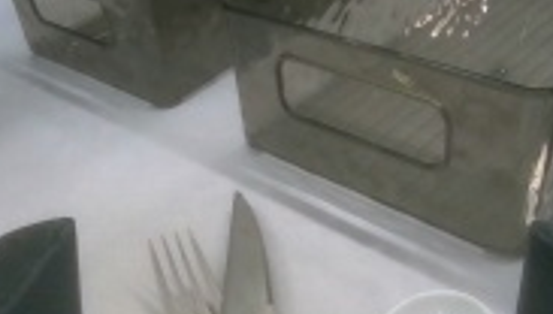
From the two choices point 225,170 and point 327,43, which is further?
point 225,170

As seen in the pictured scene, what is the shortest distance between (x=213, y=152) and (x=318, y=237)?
0.09 metres

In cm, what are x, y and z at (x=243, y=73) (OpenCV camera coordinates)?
(-1.6, -3.8, 31.1)

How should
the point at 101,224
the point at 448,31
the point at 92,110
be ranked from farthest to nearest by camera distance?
the point at 448,31 → the point at 92,110 → the point at 101,224

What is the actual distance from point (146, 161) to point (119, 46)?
0.08m

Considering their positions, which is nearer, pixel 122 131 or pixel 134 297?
pixel 134 297

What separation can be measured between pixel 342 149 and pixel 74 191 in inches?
5.33

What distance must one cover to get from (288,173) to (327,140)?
0.03 meters

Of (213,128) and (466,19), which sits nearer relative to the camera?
(213,128)

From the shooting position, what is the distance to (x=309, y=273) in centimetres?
26.4

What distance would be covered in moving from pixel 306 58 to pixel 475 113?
0.251 ft

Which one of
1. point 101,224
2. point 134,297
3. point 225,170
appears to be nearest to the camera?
point 134,297

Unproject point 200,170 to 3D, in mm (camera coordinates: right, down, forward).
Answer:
(-38, 7, 329)

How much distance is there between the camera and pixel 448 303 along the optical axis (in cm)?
22.7

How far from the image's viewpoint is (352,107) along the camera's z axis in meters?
0.36

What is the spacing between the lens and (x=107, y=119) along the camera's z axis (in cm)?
37.8

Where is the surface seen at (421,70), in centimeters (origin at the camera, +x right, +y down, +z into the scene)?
(5.1, -3.0, 24.0)

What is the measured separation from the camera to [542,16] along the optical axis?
0.42 meters

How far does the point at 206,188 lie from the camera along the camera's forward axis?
317mm

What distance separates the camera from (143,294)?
262 mm

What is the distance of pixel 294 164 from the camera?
1.056 feet

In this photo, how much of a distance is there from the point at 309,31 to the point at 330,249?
0.09m

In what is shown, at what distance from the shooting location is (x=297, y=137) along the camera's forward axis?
12.15 inches
